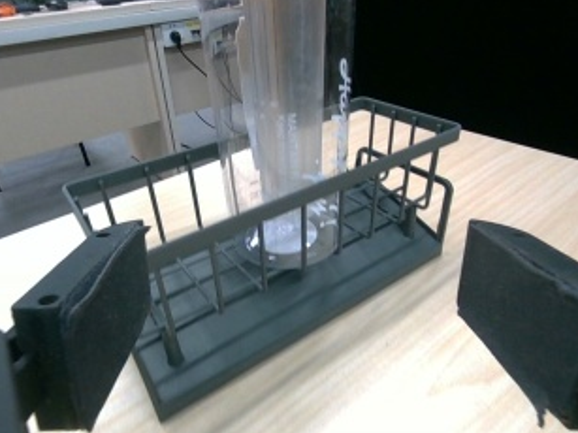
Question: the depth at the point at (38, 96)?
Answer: Approximately 129.8 centimeters

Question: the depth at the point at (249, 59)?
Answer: Approximately 18.1 centimeters

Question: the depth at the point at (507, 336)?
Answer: Approximately 8.5 centimeters

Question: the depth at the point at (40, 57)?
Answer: Approximately 125.2 centimeters

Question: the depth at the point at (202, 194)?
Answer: Approximately 42.3 centimeters

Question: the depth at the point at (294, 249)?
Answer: Approximately 24.0 centimeters

